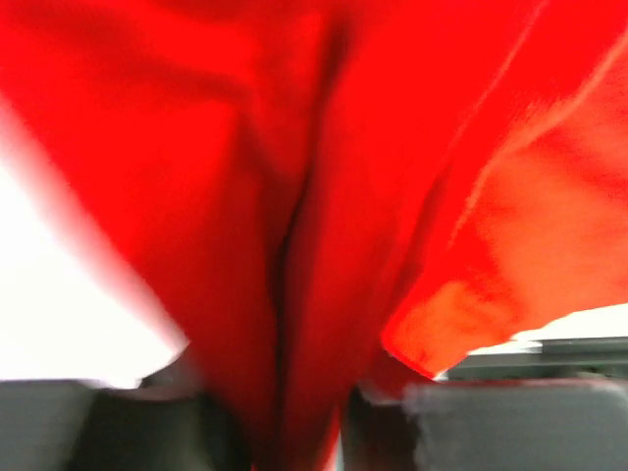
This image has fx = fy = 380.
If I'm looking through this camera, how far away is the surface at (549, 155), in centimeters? Close to 14.0 cm.
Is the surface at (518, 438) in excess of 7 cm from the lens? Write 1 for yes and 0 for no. 0
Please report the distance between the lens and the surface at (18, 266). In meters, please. The camera is 0.178 m from the surface at (18, 266).
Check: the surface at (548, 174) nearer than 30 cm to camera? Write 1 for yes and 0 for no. 1
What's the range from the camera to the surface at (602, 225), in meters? Somewhere near 0.162 m.
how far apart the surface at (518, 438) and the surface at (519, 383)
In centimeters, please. Looks like 0.5 cm.
